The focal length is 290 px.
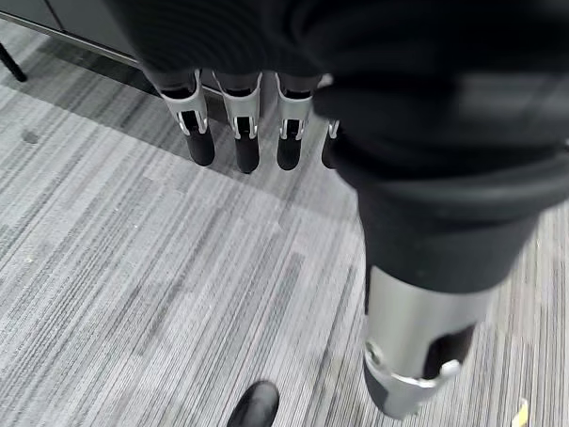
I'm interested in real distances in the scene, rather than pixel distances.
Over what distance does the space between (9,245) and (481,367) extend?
1.021 metres

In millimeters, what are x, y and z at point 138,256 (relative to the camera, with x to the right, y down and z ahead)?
(-310, 92, 623)

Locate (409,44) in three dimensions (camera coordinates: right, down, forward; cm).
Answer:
(1.7, -2.3, 4.2)

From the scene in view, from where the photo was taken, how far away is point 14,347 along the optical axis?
529 mm

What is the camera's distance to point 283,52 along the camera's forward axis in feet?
0.225

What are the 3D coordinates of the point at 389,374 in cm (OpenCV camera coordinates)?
(2.5, 3.9, 6.9)

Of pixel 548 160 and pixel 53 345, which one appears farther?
pixel 53 345

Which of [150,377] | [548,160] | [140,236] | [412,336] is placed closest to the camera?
[548,160]

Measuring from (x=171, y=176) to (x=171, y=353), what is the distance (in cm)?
39.4

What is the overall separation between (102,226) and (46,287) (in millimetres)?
154

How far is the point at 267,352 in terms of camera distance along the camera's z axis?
57.6 centimetres

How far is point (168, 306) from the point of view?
0.589 m

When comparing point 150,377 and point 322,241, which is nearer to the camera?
point 150,377

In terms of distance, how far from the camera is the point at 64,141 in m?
0.727

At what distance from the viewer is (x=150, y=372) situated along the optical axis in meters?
0.538

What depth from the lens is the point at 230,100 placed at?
0.140 metres

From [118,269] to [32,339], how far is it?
18.5 centimetres

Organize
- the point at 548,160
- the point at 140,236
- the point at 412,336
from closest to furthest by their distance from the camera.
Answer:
the point at 548,160 < the point at 412,336 < the point at 140,236

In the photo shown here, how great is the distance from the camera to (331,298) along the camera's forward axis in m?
0.633

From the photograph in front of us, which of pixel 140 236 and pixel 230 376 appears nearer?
pixel 230 376

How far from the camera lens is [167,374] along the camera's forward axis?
0.539m

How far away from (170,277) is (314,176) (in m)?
0.417

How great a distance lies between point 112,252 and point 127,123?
346 millimetres
